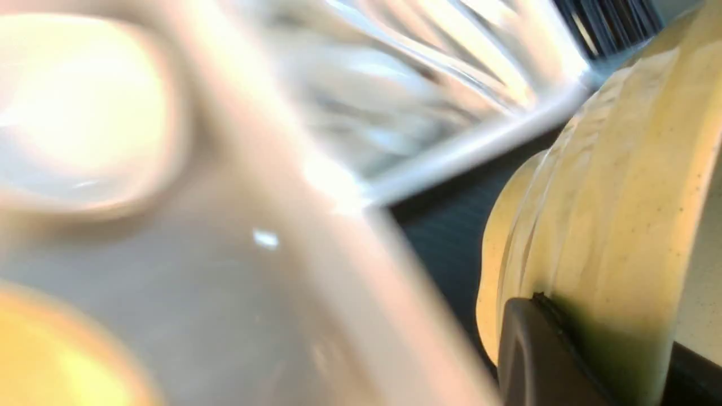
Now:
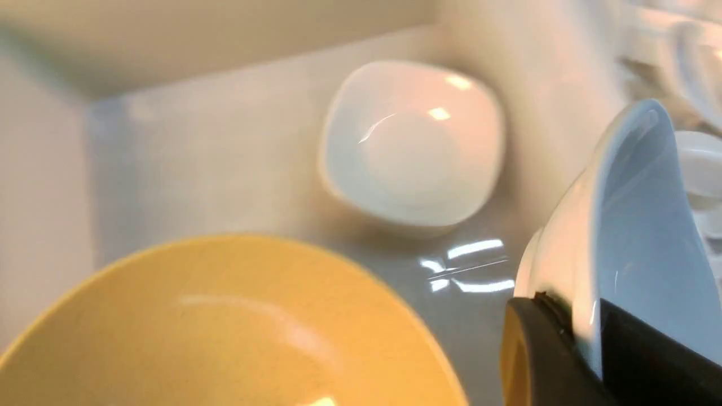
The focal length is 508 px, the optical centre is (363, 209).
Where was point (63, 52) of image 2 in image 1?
out of view
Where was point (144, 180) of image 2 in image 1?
out of view
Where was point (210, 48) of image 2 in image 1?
out of view
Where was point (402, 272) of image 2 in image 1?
[150, 242]
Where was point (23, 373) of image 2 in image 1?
out of view
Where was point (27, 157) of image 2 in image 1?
out of view
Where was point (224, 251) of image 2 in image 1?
out of view
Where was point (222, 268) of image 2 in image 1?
out of view
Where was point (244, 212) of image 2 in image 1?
out of view
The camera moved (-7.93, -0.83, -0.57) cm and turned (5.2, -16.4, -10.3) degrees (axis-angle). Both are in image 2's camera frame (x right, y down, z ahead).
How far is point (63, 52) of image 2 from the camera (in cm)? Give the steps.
Match in image 1: out of view, so can't triangulate
Depth ~ 42.1 cm
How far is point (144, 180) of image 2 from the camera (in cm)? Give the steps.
Match in image 1: out of view, so can't triangulate
Depth ~ 43.7 cm
